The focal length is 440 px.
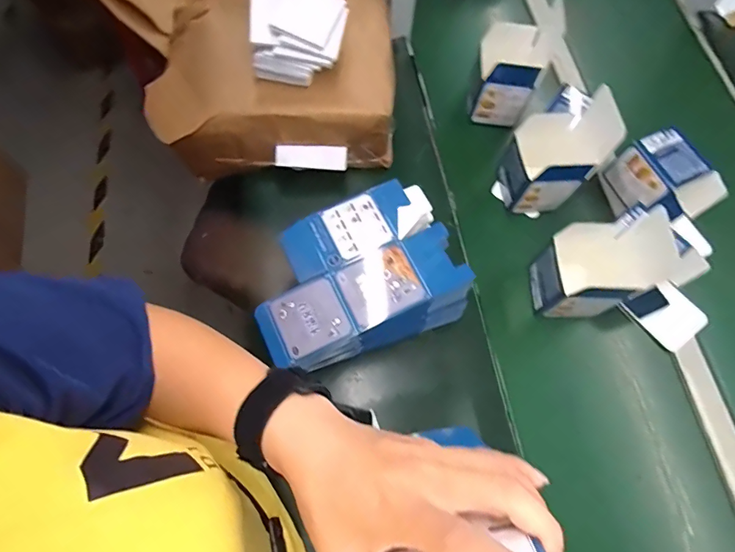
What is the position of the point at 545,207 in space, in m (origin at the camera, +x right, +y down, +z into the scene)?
(0.267, -0.103, 0.660)

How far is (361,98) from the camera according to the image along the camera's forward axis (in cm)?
60.5

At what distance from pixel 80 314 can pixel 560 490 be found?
0.62 meters

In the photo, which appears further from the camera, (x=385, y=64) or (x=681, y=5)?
(x=681, y=5)

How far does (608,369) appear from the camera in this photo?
24.47 inches

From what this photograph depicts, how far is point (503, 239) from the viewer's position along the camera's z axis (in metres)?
0.69

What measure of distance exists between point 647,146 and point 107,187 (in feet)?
4.67

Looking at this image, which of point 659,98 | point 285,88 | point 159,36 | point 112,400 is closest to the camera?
point 112,400

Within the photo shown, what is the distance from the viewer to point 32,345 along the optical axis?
0.22m

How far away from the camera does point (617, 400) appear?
608mm

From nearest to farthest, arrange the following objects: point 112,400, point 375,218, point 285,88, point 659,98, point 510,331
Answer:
1. point 112,400
2. point 375,218
3. point 285,88
4. point 510,331
5. point 659,98

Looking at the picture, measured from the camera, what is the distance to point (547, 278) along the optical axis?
58.4 centimetres

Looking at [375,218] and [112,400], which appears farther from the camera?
[375,218]

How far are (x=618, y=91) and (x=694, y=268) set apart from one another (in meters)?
0.48

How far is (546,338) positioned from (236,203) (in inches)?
22.17

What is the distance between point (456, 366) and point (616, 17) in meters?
0.76

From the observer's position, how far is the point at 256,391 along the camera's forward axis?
0.27 m

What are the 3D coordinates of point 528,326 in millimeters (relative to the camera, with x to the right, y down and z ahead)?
(243, 76, 666)

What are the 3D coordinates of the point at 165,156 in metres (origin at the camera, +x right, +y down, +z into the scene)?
(-0.646, -0.381, 1.407)

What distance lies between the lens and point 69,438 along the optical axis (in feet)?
0.61

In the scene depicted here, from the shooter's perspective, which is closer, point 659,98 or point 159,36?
point 159,36

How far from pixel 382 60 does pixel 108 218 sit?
3.794ft

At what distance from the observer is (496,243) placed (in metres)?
0.69
